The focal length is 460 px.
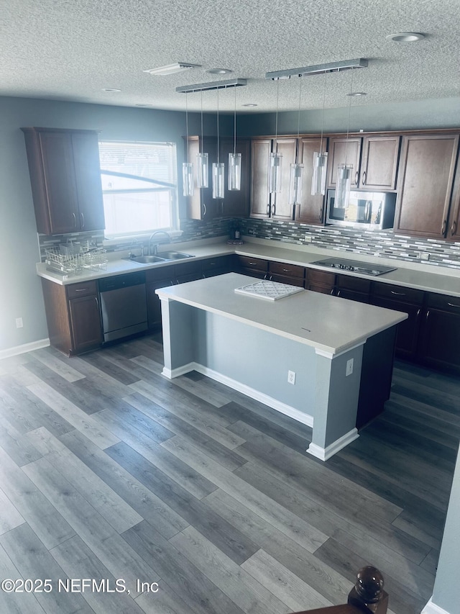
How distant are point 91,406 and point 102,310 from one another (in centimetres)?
133

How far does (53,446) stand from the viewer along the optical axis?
3420 mm

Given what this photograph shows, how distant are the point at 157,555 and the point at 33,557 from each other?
67cm

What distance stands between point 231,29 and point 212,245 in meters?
4.60

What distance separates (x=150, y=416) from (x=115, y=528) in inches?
47.6

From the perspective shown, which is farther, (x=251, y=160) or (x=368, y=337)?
(x=251, y=160)

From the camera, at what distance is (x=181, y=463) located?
3.23 meters

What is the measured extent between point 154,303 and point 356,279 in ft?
7.66

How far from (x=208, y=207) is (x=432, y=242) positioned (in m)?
2.81

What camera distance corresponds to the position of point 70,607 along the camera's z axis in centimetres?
220

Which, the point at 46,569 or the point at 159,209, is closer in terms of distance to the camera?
the point at 46,569

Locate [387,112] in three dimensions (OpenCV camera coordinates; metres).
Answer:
(1.71, -2.11, 5.00)

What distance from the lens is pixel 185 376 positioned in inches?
177

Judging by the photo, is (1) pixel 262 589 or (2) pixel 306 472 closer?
(1) pixel 262 589

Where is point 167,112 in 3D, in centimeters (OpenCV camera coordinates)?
(-79, -243, 575)

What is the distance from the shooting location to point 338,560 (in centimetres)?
245

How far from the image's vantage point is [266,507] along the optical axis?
2824 millimetres

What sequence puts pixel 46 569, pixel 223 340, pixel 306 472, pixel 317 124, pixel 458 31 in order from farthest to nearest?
1. pixel 317 124
2. pixel 223 340
3. pixel 306 472
4. pixel 46 569
5. pixel 458 31

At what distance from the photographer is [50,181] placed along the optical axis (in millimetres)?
4629

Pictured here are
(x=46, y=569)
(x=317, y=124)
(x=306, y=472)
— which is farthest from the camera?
(x=317, y=124)

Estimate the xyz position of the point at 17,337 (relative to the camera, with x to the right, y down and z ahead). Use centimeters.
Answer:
(-233, 34, 505)

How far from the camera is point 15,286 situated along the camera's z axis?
4898 mm

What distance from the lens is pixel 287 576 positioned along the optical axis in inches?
92.6
